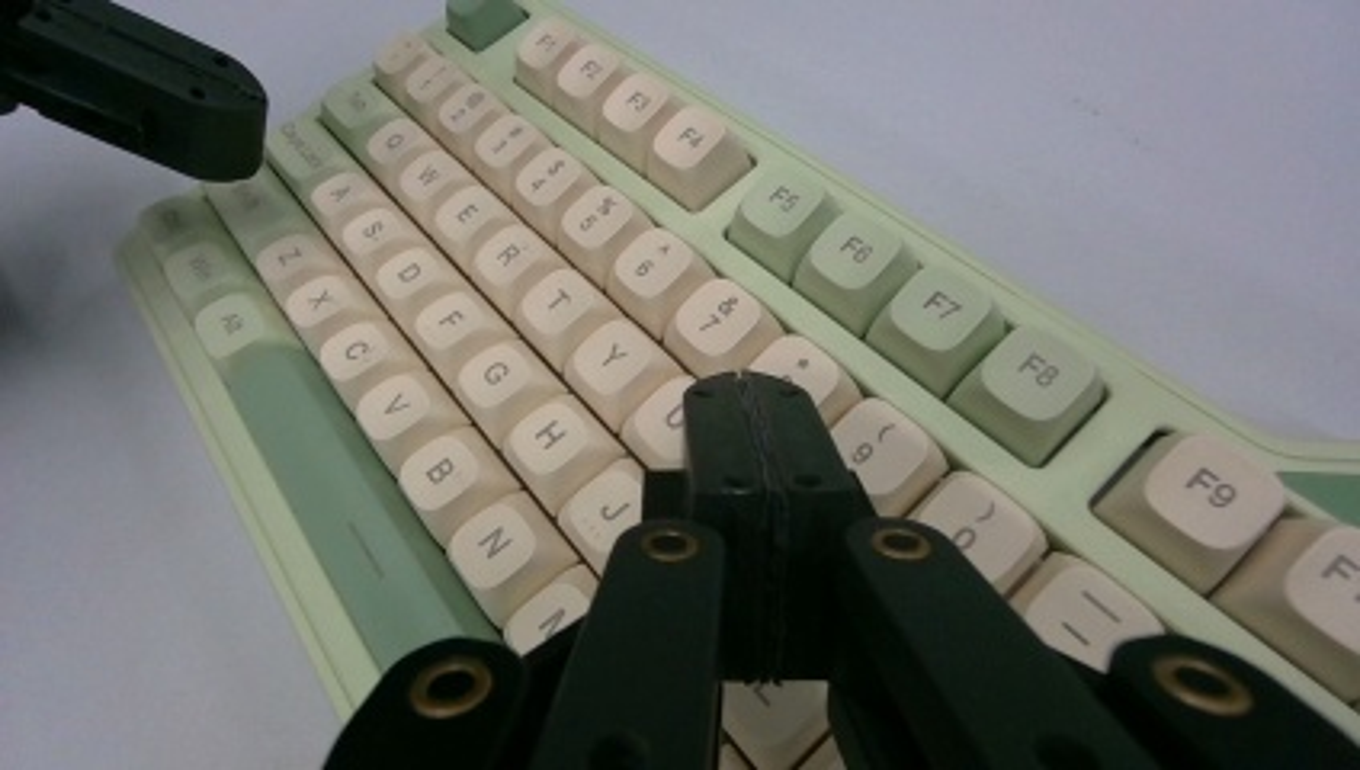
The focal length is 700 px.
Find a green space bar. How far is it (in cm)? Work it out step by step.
Position in the image: (402, 595)
Opposite edges: (304, 538), (393, 480)
Apparent span = √((393 − 304)² + (538 − 480)²) = 106 px
Physical span ≈ 1.9 cm
Depth = focal length × physical span ÷ apparent span = 700 × 1.9 ÷ 106 = 12.5 cm
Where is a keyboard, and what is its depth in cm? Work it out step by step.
Position in the image: (527, 242)
Opposite edges: (162, 348), (1162, 376)
Apparent span = √((1162 − 162)² + (376 − 348)²) = 1000 px
Physical span ≈ 21.2 cm
Depth = focal length × physical span ÷ apparent span = 700 × 21.2 ÷ 1000 = 14.8 cm
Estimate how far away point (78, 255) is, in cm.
22.2
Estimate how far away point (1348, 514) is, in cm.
9.9
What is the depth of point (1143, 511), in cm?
10.1
